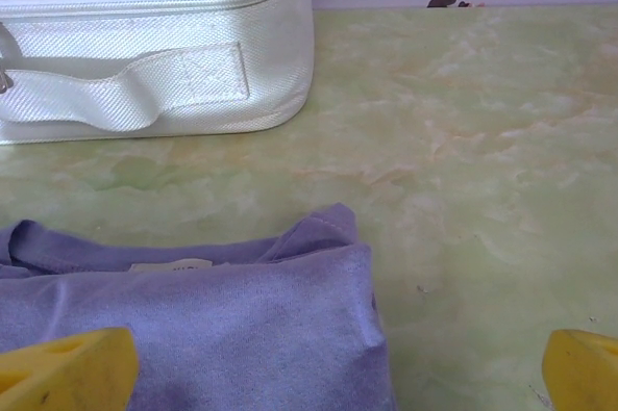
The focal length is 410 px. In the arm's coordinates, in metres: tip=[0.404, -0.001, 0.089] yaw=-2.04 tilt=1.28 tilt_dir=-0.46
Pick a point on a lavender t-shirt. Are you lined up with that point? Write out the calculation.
Lavender t-shirt: pixel (209, 333)
Where the gripper would land if it went straight down: (339, 390)
Gap right in the image ≈ -0.042 m
Gap up in the image ≈ 0.014 m
Image right, in the arm's axes = (cos(yaw), sin(yaw)) = (cos(-2.04), sin(-2.04)) = (-0.452, -0.892)
Image up, in the arm's axes = (-sin(yaw), cos(yaw)) = (0.892, -0.452)
Move = gap right · image right + gap up · image up = -0.042 · (-0.452, -0.892) + 0.014 · (0.892, -0.452) = (0.031, 0.031) m
Target = tip + move = (0.404, -0.001) + (0.031, 0.031) = (0.435, 0.030) m
Length of the move = √(0.031² + 0.031²) = 0.044 m
Lined up (within 0.02 m)? 0.044 ≥ 0.02, so no
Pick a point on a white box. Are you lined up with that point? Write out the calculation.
White box: pixel (157, 41)
Where the gripper would land if it went straight down: (339, 390)
Gap right in the image ≈ -0.092 m
Gap up in the image ≈ 0.150 m
Image right, in the arm's axes = (cos(yaw), sin(yaw)) = (cos(-2.04), sin(-2.04)) = (-0.452, -0.892)
Image up, in the arm's axes = (-sin(yaw), cos(yaw)) = (0.892, -0.452)
Move = gap right · image right + gap up · image up = -0.092 · (-0.452, -0.892) + 0.150 · (0.892, -0.452) = (0.175, 0.014) m
Target = tip + move = (0.404, -0.001) + (0.175, 0.014) = (0.579, 0.013) m
Length of the move = √(0.175² + 0.014²) = 0.176 m
Lined up (within 0.02 m)? 0.176 ≥ 0.02, so no
